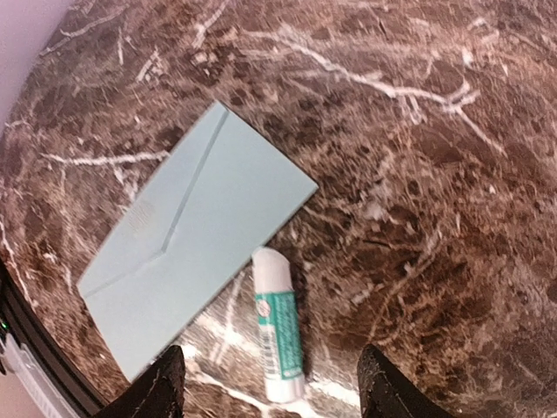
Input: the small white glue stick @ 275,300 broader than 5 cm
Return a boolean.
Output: False
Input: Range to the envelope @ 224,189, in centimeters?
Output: 20.5
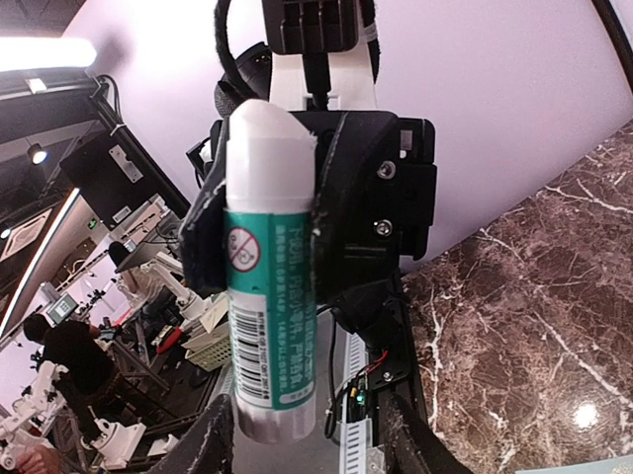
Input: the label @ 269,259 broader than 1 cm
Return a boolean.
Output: True
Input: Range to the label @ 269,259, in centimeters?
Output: 7.3
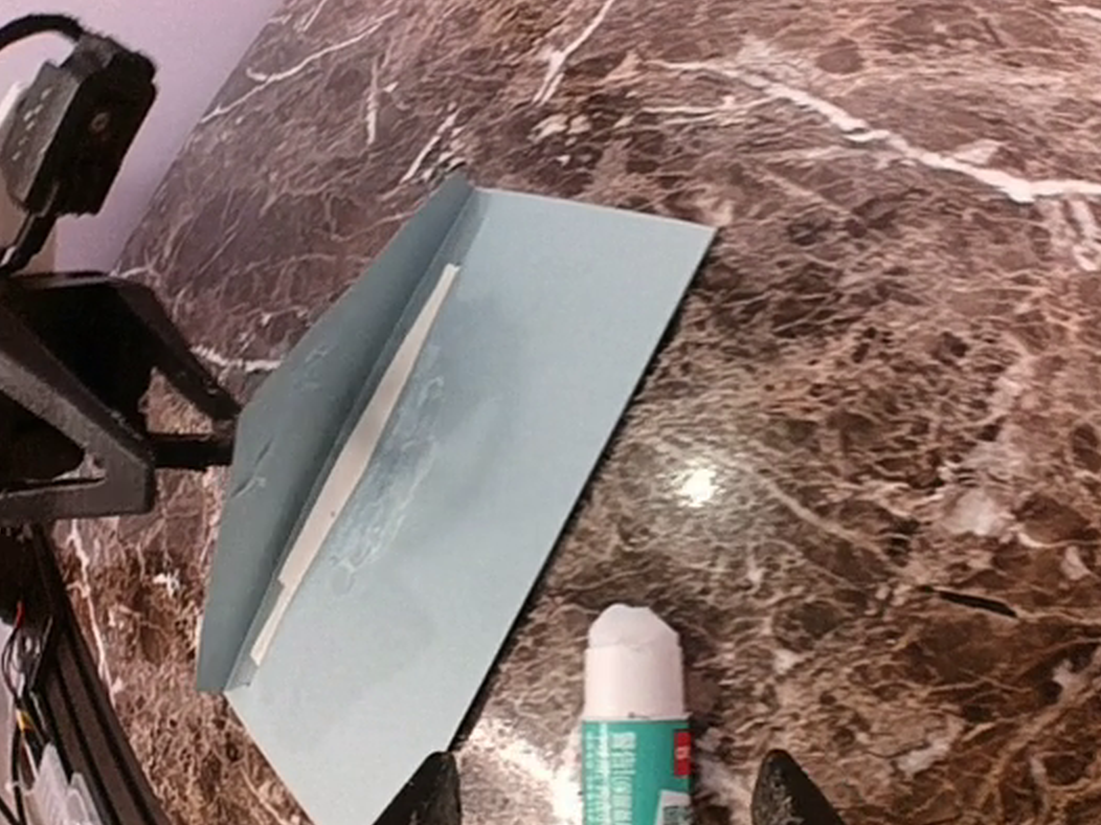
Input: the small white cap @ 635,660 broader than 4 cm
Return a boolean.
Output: False
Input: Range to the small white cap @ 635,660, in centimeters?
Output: 14.8
